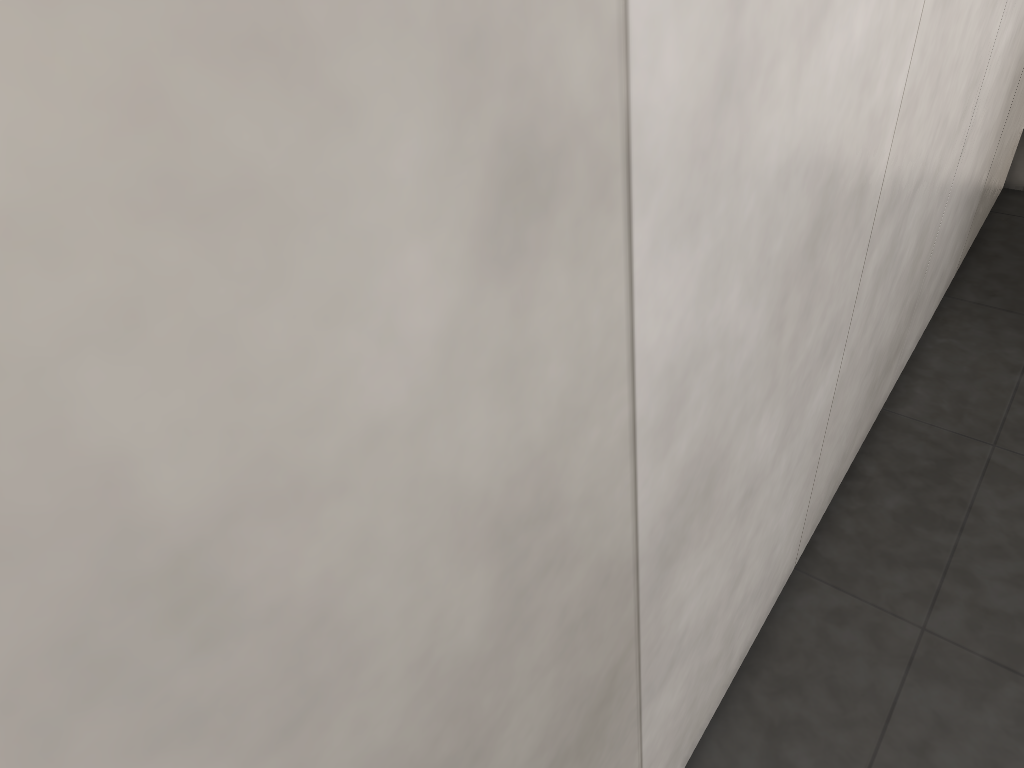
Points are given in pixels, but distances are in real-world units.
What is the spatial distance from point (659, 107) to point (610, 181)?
46 mm

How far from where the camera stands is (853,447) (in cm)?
129.1

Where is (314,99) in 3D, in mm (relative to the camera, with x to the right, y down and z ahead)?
(-50, -72, 180)

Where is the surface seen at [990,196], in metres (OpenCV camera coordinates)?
(1.210, -0.474, 1.793)

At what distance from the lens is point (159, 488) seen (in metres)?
0.182

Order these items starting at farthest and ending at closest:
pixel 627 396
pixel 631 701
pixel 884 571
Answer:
pixel 884 571 > pixel 631 701 > pixel 627 396

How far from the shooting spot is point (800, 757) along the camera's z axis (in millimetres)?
980

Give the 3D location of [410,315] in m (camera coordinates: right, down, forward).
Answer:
(-0.034, -0.023, 0.236)

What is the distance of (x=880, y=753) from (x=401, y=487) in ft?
3.308

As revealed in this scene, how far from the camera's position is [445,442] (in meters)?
0.276

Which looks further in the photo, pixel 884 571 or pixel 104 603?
pixel 884 571

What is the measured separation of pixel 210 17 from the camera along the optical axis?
6.05 inches

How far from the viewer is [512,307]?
0.923 feet

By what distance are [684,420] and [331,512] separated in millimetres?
313

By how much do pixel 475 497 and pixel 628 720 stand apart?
1.466 feet

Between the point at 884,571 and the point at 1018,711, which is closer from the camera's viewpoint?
the point at 1018,711

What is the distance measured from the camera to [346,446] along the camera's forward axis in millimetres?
232

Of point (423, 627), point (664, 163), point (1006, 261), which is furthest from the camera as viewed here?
point (1006, 261)

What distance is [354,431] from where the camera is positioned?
0.233 meters

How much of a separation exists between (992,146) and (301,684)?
1.701 m

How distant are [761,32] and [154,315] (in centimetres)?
35.1

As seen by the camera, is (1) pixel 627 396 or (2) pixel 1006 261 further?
(2) pixel 1006 261

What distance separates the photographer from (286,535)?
224 mm
